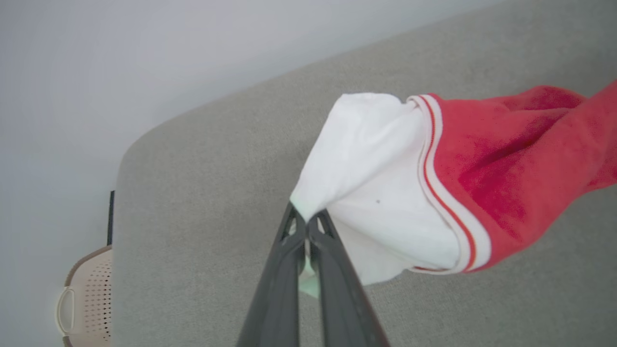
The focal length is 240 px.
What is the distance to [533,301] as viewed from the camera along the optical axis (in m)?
0.224

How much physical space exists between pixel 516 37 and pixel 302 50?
371 millimetres

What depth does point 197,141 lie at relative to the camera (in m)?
0.395

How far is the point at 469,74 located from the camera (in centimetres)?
34.6

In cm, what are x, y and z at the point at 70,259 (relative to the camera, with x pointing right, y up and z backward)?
(-63.1, -24.5, -59.9)

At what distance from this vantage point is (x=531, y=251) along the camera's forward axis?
238mm

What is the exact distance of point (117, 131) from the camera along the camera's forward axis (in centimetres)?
53.6

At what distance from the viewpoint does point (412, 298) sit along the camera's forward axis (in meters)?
0.242

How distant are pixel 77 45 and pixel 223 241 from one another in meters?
0.414

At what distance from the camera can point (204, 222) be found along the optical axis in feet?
1.059

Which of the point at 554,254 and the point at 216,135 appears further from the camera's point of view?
the point at 216,135

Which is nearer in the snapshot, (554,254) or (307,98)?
(554,254)

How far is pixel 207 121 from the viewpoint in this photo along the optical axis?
0.413m

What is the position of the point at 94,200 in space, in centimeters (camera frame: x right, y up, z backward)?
(-64.2, -10.2, -69.3)

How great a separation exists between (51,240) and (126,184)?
41.6 centimetres

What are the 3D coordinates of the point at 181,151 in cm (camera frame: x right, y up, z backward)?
(-21.0, 2.7, -39.4)

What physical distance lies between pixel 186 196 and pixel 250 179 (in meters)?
0.103

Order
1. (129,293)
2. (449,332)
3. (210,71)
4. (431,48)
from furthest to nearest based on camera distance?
(210,71)
(431,48)
(129,293)
(449,332)

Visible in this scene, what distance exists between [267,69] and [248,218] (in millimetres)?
339

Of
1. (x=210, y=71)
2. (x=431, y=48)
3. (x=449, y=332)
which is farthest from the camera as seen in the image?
(x=210, y=71)

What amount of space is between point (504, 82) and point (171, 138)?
1.756ft

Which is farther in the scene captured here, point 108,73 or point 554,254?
point 108,73

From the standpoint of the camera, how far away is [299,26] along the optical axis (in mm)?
442
